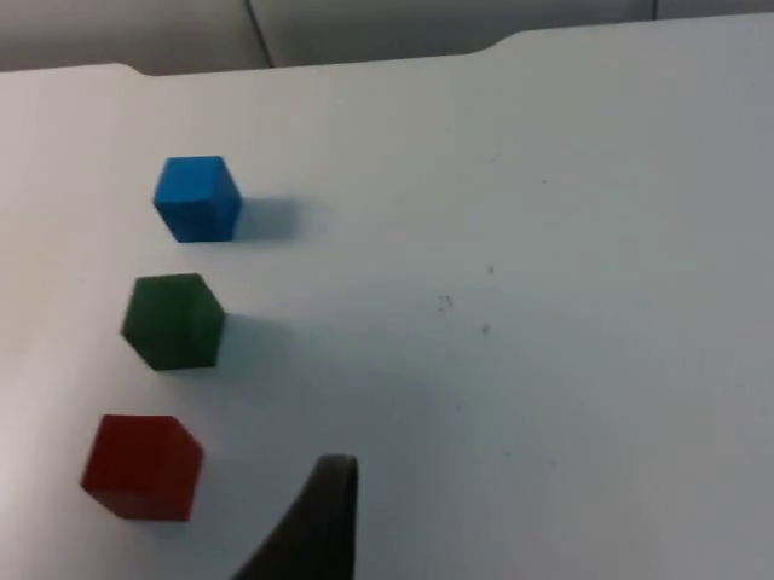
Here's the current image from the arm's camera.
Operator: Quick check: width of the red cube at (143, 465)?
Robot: Edge to edge, the red cube at (143, 465) spans 66 mm.
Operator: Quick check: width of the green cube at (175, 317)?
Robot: Edge to edge, the green cube at (175, 317) spans 76 mm.
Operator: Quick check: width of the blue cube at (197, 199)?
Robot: Edge to edge, the blue cube at (197, 199) spans 72 mm.
